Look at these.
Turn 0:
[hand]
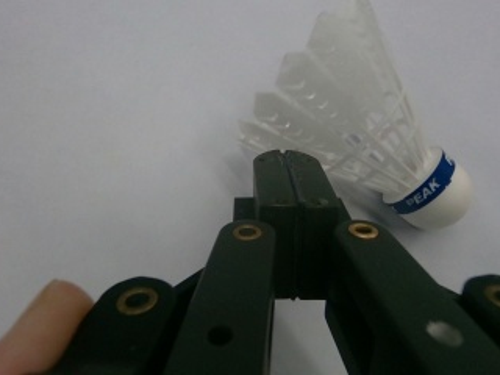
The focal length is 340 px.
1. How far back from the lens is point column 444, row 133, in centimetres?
I'd estimate 14.7 cm.
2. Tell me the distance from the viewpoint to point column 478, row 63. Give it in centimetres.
It's roughly 16.4 cm from the lens.
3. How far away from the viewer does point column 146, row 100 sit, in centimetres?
I'd say 14.9 cm.
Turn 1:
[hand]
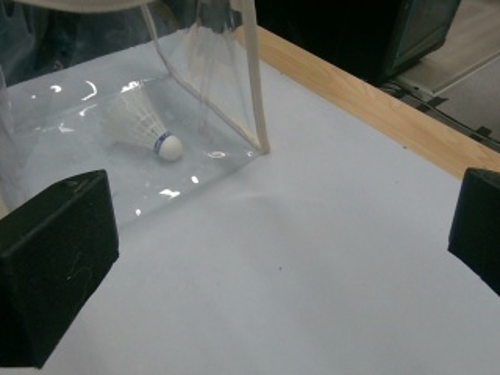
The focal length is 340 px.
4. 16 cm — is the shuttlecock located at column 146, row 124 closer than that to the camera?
Nope
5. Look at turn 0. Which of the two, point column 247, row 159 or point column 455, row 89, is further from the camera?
Point column 455, row 89 is more distant.
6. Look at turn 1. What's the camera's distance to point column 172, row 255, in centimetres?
28.8 cm from the camera.
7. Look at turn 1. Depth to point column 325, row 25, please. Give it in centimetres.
Close to 136.9 cm.
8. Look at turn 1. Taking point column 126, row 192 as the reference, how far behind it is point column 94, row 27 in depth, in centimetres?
My estimate is 15.1 cm.
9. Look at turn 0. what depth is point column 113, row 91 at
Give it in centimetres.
The camera is 15.0 cm from point column 113, row 91.
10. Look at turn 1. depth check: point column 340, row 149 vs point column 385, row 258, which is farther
Point column 340, row 149, I'd say.
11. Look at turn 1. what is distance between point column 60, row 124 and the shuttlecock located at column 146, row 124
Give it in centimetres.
My estimate is 11.5 cm.
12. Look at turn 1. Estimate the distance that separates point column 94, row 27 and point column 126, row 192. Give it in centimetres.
Around 29.6 cm, point to point.
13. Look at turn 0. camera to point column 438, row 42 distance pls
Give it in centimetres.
Around 16.9 cm.
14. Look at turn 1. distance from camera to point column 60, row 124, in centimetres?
40.6 cm from the camera.
